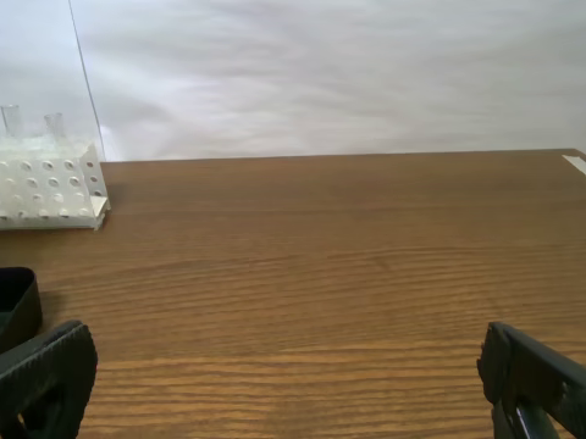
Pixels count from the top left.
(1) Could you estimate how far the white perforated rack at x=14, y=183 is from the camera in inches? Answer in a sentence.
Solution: Along the camera's viewing axis, the white perforated rack at x=14, y=183 is 16.5 in out.
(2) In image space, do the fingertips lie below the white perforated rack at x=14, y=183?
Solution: Yes.
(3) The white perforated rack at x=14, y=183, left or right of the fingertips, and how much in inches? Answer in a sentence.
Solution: Laterally, the white perforated rack at x=14, y=183 lies away from the gripper tips by 12.2 in to the left.
